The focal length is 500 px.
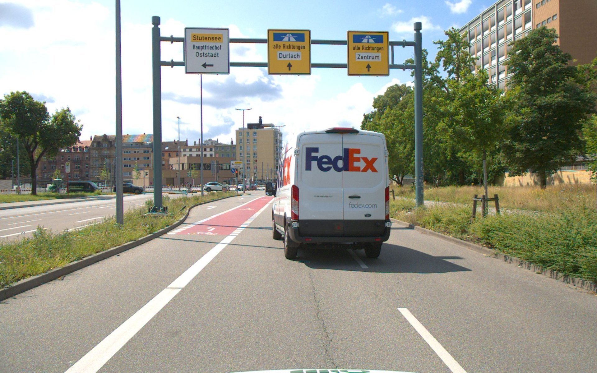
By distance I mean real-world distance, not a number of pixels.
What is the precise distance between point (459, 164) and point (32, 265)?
44.8m

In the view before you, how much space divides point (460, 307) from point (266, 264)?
4283 mm

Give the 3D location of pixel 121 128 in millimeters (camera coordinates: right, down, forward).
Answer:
(-5315, -1525, 14662)

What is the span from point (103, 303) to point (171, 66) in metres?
15.1

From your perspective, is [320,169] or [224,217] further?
[224,217]

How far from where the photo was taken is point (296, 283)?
7.70m

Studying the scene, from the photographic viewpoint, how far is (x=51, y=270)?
7.96 metres

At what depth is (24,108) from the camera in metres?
53.1

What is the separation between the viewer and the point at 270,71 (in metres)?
20.2

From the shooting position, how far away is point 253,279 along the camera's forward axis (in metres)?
8.07

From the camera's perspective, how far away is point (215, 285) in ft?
24.6

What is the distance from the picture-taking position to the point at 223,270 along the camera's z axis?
8.90m

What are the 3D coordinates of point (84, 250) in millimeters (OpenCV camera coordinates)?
(-4131, 1203, 9483)

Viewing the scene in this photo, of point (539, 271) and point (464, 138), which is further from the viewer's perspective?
point (464, 138)

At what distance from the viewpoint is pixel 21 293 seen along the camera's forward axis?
6745mm

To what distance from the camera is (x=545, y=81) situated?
33.1m

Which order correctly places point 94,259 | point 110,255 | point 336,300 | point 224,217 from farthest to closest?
point 224,217 > point 110,255 > point 94,259 > point 336,300

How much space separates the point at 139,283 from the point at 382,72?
15.3 m

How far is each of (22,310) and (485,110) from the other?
1142 centimetres

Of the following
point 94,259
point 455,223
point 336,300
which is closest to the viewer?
point 336,300

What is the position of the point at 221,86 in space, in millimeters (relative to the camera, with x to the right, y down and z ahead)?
(-3252, -3662, 19995)

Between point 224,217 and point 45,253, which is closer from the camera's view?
point 45,253

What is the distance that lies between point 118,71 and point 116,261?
6.85m
